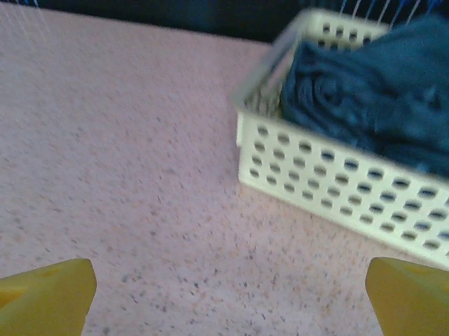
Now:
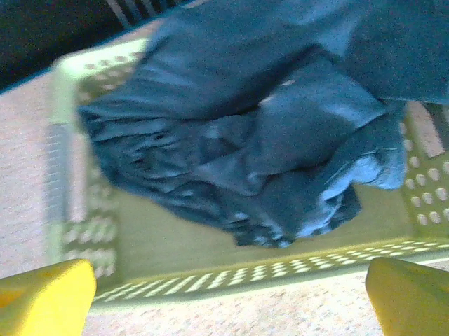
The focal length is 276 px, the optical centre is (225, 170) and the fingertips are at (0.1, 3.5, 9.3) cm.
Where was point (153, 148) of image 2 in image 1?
[349, 96]
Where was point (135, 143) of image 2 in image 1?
[337, 82]
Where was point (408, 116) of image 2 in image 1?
out of view
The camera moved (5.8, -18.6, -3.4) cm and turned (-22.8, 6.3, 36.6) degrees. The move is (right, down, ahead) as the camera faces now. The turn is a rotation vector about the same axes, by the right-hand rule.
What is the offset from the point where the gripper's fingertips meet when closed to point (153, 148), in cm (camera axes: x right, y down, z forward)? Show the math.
In image 1: (349, 96)
Lens distortion: small
Corrected for the turn = (349, 96) rotated by (22.8, -6.3, -36.6) degrees = (221, -102)
Parallax in y = -102 − 148 = -250 px
Pixels from centre = -102 − 170 = -272 px
Depth = (focal length × move down − pixels from centre × move ahead) ÷ parallax = (276 × (-18.6) − (-272) × (-3.4)) ÷ (-250) = (-5133.6 − 924.8) ÷ (-250) = -6058.4 ÷ (-250) = 24.2 cm
Right of the camera = (x − centre x) × depth ÷ focal length = (153 − 225) × 24.2 ÷ 276 = -6.3 cm
Down from the camera = (y − centre y) × depth ÷ focal length = (148 − 170) × 24.2 ÷ 276 = -1.9 cm
Offset = (right, down, depth) − fingertips = (-6.3, -1.9, 24.2) − (0.1, 3.5, 9.3) = (-6.4, -5.4, 14.9) cm
Would the fingertips close on that exact spot? no
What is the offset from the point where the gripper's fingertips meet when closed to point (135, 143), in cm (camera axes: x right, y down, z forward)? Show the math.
In image 1: (337, 82)
Lens distortion: small
Corrected for the turn = (337, 82) rotated by (22.8, -6.3, -36.6) degrees = (199, -113)
Parallax in y = -113 − 143 = -256 px
Pixels from centre = -113 − 170 = -283 px
Depth = (focal length × move down − pixels from centre × move ahead) ÷ parallax = (276 × (-18.6) − (-283) × (-3.4)) ÷ (-256) = (-5133.6 − 962.2) ÷ (-256) = -6095.8 ÷ (-256) = 23.8 cm
Right of the camera = (x − centre x) × depth ÷ focal length = (135 − 225) × 23.8 ÷ 276 = -7.8 cm
Down from the camera = (y − centre y) × depth ÷ focal length = (143 − 170) × 23.8 ÷ 276 = -2.3 cm
Offset = (right, down, depth) − fingertips = (-7.8, -2.3, 23.8) − (0.1, 3.5, 9.3) = (-7.9, -5.8, 14.5) cm
Would the fingertips close on that exact spot? no
